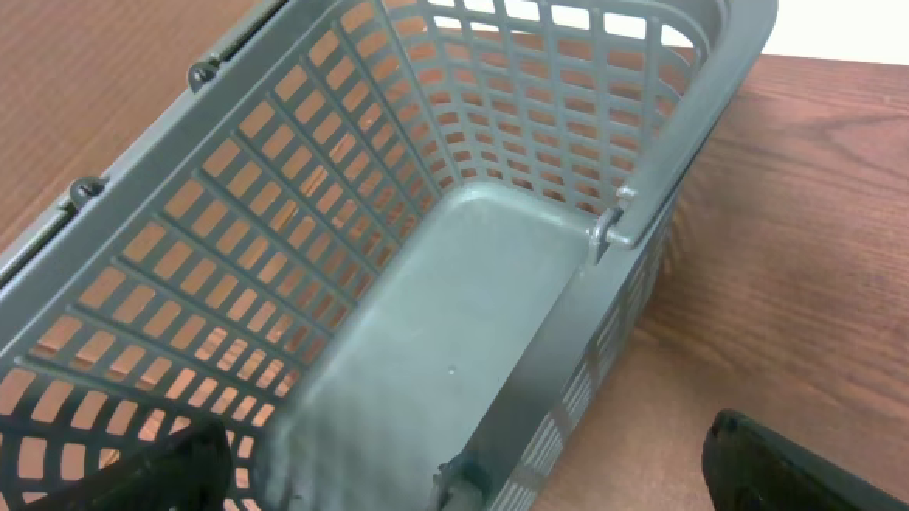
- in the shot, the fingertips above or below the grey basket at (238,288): Below
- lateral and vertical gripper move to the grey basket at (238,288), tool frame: Left by 172mm and down by 115mm
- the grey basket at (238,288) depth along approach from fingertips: 261mm
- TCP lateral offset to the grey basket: Left by 172mm
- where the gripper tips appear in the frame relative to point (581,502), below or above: Above
